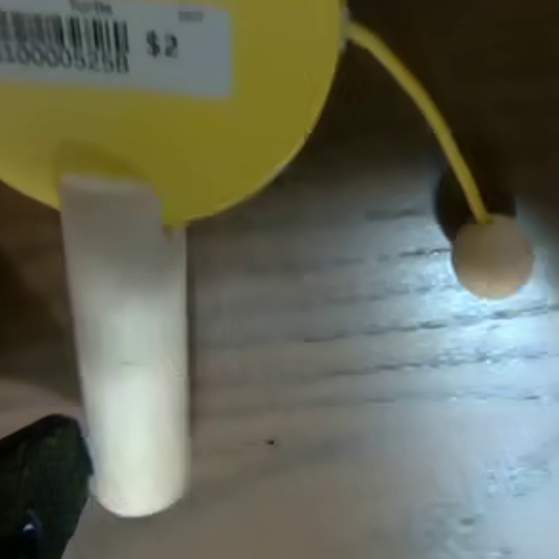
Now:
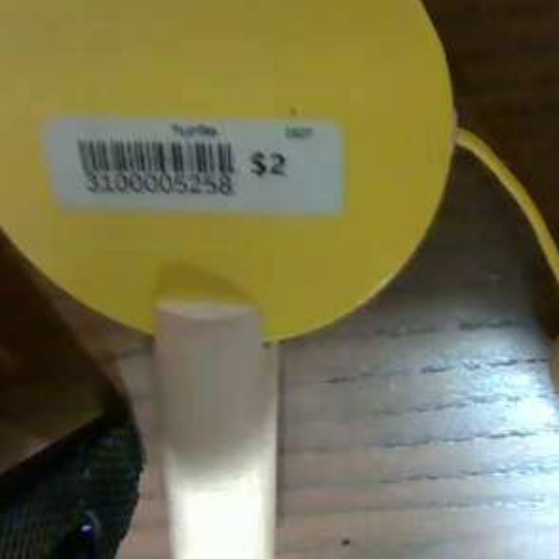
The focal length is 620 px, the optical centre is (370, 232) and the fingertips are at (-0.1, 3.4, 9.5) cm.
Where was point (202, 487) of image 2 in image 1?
[113, 389]
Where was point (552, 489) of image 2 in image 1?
[462, 382]
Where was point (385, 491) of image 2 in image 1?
[302, 388]
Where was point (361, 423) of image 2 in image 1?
[275, 318]
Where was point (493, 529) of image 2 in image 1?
[410, 425]
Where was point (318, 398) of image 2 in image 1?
[232, 292]
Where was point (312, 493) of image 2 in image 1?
[229, 392]
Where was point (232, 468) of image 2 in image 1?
[141, 365]
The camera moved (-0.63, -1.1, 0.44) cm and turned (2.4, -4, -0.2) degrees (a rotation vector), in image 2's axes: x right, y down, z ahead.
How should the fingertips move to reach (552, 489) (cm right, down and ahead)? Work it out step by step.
Match in image 1: (462, 382)
Lens distortion: small
Corrected for the turn = (462, 382) rotated by (-2.4, 4, 0.2) degrees = (507, 412)
Parallax in y = 412 - 489 = -77 px
Pixels from centre = 412 - 232 = 180 px
Depth = (focal length · move down - pixels from centre · move ahead) / parallax = (620 · (-1.1) - 180 · 0.44) / (-77) = (-682 - 79.2) / (-77) = -761.2 / (-77) = 9.9 cm
Right of the camera = (x - centre x) · depth / focal length = (552 - 370) · 9.9 / 620 = 2.9 cm
Down from the camera = (y - centre y) · depth / focal length = (489 - 232) · 9.9 / 620 = 4.1 cm
From the fingertips = (right, down, depth) - fingertips = (2.9, 4.1, 9.9) - (-0.1, 3.4, 9.5) = (3.0, 0.7, 0.4) cm
Between the fingers? maybe
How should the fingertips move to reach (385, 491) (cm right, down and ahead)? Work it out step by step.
Match in image 1: (302, 388)
Lens distortion: small
Corrected for the turn = (302, 388) rotated by (-2.4, 4, 0.2) degrees = (344, 415)
Parallax in y = 415 - 491 = -76 px
Pixels from centre = 415 - 232 = 183 px
Depth = (focal length · move down - pixels from centre · move ahead) / parallax = (620 · (-1.1) - 183 · 0.44) / (-76) = (-682 - 80.52) / (-76) = -762.52 / (-76) = 10.0 cm
Right of the camera = (x - centre x) · depth / focal length = (385 - 370) · 10.0 / 620 = 0.2 cm
Down from the camera = (y - centre y) · depth / focal length = (491 - 232) · 10.0 / 620 = 4.2 cm
From the fingertips = (right, down, depth) - fingertips = (0.2, 4.2, 10.0) - (-0.1, 3.4, 9.5) = (0.3, 0.8, 0.5) cm
Between the fingers? yes
